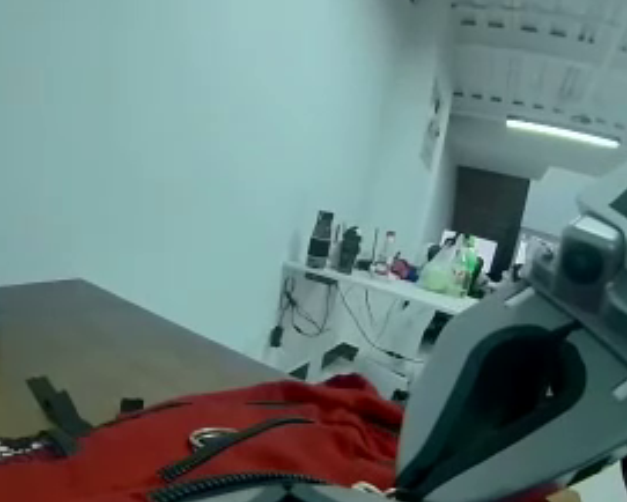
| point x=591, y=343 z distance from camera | 12.4 centimeters |
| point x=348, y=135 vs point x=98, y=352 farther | Point x=348, y=135 |
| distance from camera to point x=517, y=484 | 9.8 centimeters |
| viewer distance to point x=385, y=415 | 33.8 centimeters |
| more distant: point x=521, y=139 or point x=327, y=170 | Point x=521, y=139 |
